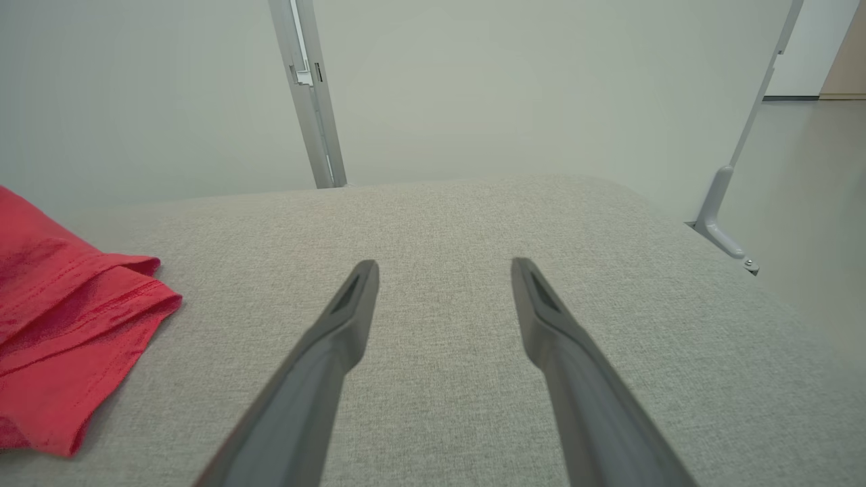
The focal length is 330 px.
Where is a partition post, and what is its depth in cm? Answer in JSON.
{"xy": [308, 95], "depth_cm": 68.5}
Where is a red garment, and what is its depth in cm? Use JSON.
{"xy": [61, 318], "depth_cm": 23.1}
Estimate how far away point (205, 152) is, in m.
0.726
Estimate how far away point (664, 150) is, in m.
0.801
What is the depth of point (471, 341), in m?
0.229
